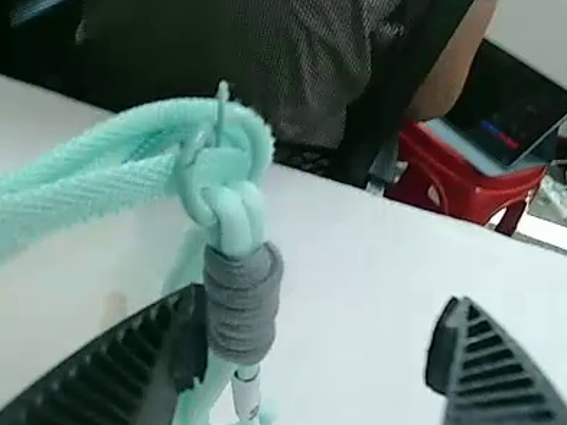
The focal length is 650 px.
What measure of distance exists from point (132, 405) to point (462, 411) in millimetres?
49

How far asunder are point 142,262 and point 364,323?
0.144 m

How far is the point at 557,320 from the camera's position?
1.573 ft

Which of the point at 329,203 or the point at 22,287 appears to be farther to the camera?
the point at 329,203

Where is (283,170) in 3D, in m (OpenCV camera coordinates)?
(0.000, -0.033, 0.508)

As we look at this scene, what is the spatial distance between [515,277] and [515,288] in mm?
13

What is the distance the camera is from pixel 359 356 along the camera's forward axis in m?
0.394

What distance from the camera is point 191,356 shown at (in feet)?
0.422

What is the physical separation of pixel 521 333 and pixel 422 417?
12.1 cm

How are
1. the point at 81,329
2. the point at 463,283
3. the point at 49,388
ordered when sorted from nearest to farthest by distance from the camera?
the point at 49,388
the point at 81,329
the point at 463,283

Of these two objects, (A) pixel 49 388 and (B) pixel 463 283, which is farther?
(B) pixel 463 283

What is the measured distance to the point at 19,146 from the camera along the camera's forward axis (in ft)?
1.428

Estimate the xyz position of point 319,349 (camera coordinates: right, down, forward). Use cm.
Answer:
(2.1, 8.1, 38.8)

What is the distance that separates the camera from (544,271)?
0.519 m

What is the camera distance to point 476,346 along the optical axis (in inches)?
4.40

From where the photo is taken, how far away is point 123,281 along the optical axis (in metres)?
0.378

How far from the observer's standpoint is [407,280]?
46.0 cm
